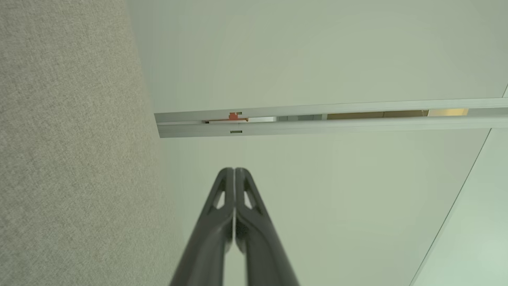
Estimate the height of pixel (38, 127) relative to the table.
0.0 cm.

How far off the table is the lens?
15.2 cm.

